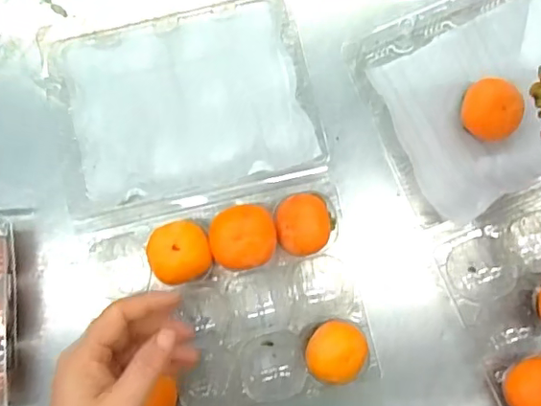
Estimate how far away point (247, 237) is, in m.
0.421
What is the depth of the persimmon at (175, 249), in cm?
44.4
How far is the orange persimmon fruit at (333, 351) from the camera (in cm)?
43.8
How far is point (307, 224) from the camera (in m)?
0.421
